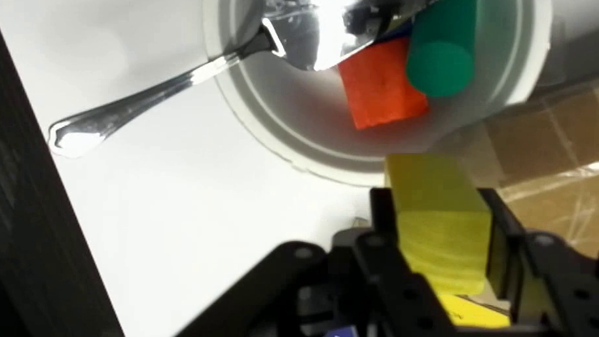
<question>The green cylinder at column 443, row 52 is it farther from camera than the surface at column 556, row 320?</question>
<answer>Yes</answer>
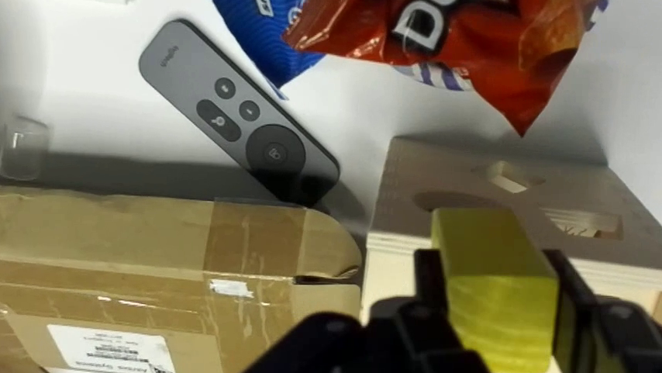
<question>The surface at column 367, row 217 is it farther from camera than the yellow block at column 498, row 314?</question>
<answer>Yes</answer>
